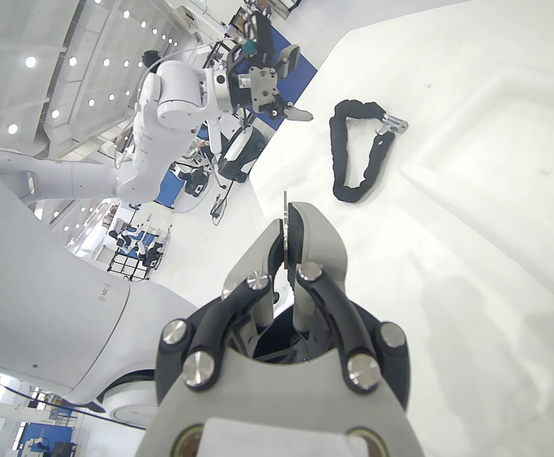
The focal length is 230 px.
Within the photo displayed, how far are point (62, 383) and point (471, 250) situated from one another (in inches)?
23.00

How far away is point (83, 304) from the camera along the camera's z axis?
1.164 ft

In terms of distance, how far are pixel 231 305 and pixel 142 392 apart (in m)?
0.42

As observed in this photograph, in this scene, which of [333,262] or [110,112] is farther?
[110,112]

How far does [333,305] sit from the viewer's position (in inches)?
2.94

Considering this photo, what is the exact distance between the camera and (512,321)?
0.585 feet

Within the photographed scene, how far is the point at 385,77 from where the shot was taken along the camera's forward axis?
1.438 feet

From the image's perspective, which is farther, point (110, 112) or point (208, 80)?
point (110, 112)

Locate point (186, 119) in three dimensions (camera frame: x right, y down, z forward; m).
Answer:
(-0.156, -0.192, 0.384)

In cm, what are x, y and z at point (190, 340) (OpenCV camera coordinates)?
(-2.6, 3.5, 6.9)

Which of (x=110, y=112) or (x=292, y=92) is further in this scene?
(x=110, y=112)

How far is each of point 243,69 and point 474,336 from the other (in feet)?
1.52

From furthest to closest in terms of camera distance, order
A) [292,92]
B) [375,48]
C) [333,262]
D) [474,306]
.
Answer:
[292,92] > [375,48] > [474,306] > [333,262]

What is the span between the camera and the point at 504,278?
194mm

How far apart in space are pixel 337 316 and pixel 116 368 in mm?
440

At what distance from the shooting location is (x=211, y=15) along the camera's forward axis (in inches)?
183.37

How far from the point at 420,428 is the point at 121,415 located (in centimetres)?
44.0

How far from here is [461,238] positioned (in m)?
0.23

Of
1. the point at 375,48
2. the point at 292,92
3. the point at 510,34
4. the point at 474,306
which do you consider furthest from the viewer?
the point at 292,92

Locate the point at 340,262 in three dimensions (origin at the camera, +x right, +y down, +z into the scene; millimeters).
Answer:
(29, 15, 99)

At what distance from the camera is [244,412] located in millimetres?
52

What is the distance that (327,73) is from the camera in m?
0.66

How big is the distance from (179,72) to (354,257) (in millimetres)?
413
